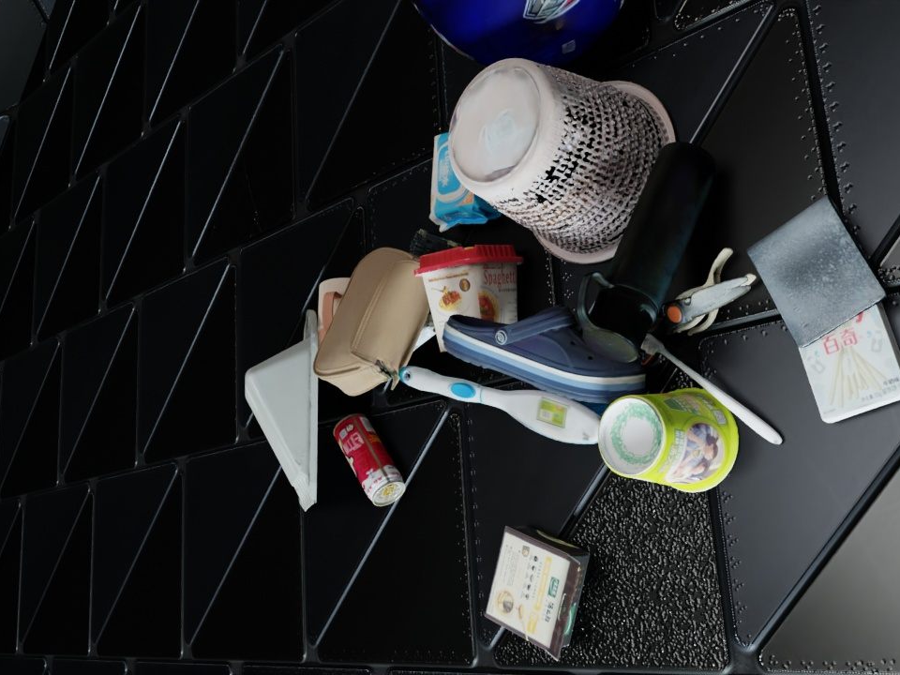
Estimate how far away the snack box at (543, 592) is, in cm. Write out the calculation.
Edges: (549, 535), (524, 639)
Actual size ≈ 12.4 cm
Apparent size = √((549 - 524)² + (639 - 535)²) = 107 px
Focal length ≈ 860 px
Distance from the camera = focal length · actual size / apparent size = 860 · 12.4 / 107 = 99.7 cm
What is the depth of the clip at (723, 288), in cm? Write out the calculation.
Edges: (687, 333), (753, 274)
Actual size ≈ 9.5 cm
Apparent size = √((753 - 687)² + (333 - 274)²) = 89 px
Distance from the camera = focal length · actual size / apparent size = 860 · 9.5 / 89 = 91.8 cm
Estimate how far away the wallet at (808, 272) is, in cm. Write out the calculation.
Edges: (783, 224), (843, 324)
Actual size ≈ 11.2 cm
Apparent size = √((843 - 783)² + (324 - 224)²) = 117 px
Distance from the camera = focal length · actual size / apparent size = 860 · 11.2 / 117 = 82.3 cm
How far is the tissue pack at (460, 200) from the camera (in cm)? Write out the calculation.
Edges: (435, 136), (490, 220)
Actual size ≈ 13.5 cm
Apparent size = √((490 - 435)² + (220 - 136)²) = 100 px
Distance from the camera = focal length · actual size / apparent size = 860 · 13.5 / 100 = 116.1 cm
